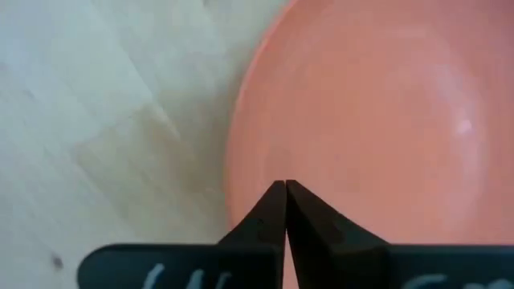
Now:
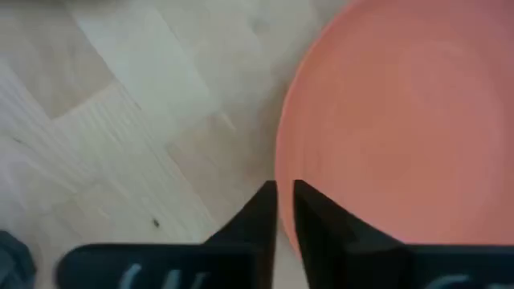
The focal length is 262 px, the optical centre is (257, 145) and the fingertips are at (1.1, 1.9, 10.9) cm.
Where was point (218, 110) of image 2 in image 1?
[151, 102]
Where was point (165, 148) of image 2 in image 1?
[72, 154]
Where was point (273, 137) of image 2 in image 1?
[223, 138]
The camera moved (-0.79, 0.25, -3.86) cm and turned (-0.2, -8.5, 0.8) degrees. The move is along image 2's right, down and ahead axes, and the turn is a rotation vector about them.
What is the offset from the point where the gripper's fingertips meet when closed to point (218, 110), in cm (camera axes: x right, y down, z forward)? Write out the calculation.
Match in image 1: (151, 102)
Lens distortion: small
Without the rotation = (151, 102) rotated by (0.2, 8.5, -0.8) degrees = (193, 104)
Parallax in x = 193 − 218 = -25 px
Pixels from centre = 193 − 257 = -64 px
Depth = (focal length × move right − pixels from centre × move ahead) ÷ parallax = (262 × (-0.79) − (-64) × (-3.86)) ÷ (-25) = (-206.98 − 247.04) ÷ (-25) = -454.02 ÷ (-25) = 18.2 cm
Right of the camera = (x − centre x) × depth ÷ focal length = (218 − 257) × 18.2 ÷ 262 = -2.7 cm
Down from the camera = (y − centre y) × depth ÷ focal length = (110 − 145) × 18.2 ÷ 262 = -2.4 cm
From the fingertips = (right, down, depth) − fingertips = (-2.7, -2.4, 18.2) − (1.1, 1.9, 10.9) = (-3.8, -4.3, 7.3) cm
Between the fingers? no
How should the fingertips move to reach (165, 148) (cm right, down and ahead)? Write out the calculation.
Match in image 1: (72, 154)
Lens distortion: small
Without the rotation = (72, 154) rotated by (0.2, 8.5, -0.8) degrees = (125, 154)
Parallax in x = 125 − 165 = -40 px
Pixels from centre = 125 − 257 = -132 px
Depth = (focal length × move right − pixels from centre × move ahead) ÷ parallax = (262 × (-0.79) − (-132) × (-3.86)) ÷ (-40) = (-206.98 − 509.52) ÷ (-40) = -716.5 ÷ (-40) = 17.9 cm
Right of the camera = (x − centre x) × depth ÷ focal length = (165 − 257) × 17.9 ÷ 262 = -6.3 cm
Down from the camera = (y − centre y) × depth ÷ focal length = (148 − 145) × 17.9 ÷ 262 = 0.2 cm
From the fingertips = (right, down, depth) − fingertips = (-6.3, 0.2, 17.9) − (1.1, 1.9, 10.9) = (-7.4, -1.7, 7.0) cm
Between the fingers? no
